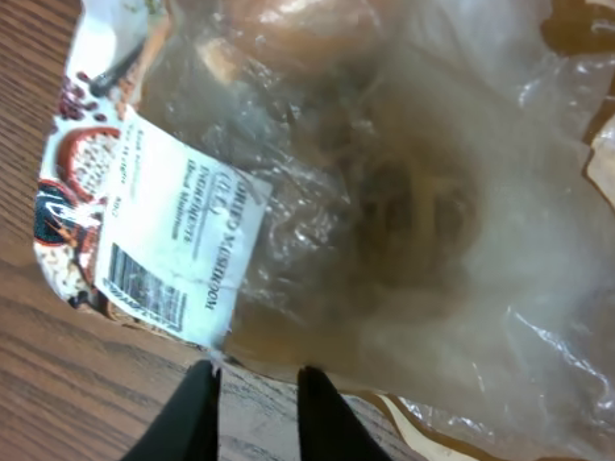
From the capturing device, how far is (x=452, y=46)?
0.348 ft

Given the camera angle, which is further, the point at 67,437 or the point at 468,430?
the point at 67,437

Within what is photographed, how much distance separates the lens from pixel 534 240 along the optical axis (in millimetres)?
112

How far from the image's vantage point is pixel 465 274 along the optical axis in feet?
0.38

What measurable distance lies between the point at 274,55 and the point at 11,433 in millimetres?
184

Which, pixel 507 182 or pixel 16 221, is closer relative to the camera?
pixel 507 182

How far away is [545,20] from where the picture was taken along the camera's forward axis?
0.10m

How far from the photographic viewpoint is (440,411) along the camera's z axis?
122 mm

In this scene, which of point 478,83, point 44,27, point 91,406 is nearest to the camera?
point 478,83

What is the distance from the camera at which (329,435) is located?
6.4cm

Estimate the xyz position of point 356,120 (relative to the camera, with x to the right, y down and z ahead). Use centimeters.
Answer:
(1.3, -2.9, 11.4)

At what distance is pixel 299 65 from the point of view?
11.2 cm

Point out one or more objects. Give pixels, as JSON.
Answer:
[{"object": "clear packet", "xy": [406, 191]}, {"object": "barcode", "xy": [137, 278]}]

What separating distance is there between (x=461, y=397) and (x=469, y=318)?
0.073 ft

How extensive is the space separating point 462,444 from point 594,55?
4.07 inches

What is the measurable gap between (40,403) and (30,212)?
3.06 inches

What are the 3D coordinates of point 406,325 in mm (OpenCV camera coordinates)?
(27, 26, 121)

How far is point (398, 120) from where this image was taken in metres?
0.11
